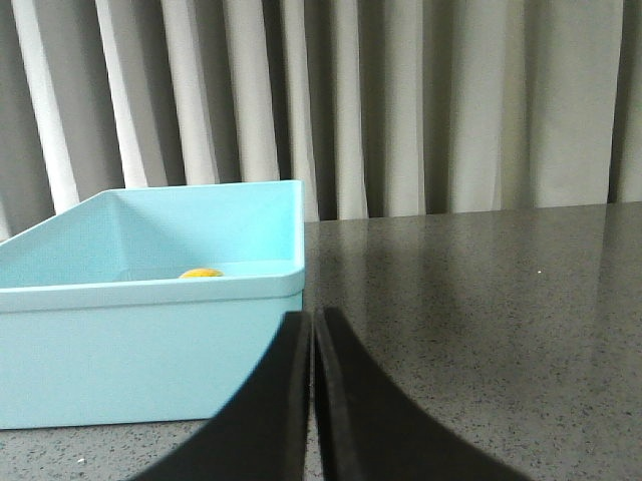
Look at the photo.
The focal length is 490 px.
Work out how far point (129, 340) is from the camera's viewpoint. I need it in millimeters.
~298 millimeters.
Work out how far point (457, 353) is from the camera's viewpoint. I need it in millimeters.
~388 millimeters.
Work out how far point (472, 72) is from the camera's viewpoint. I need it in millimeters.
~742 millimeters.
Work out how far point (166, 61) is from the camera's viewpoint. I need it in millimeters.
~767 millimeters.
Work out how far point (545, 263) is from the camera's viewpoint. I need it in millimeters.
~562 millimeters.
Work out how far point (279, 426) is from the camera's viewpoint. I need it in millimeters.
~69 millimeters.
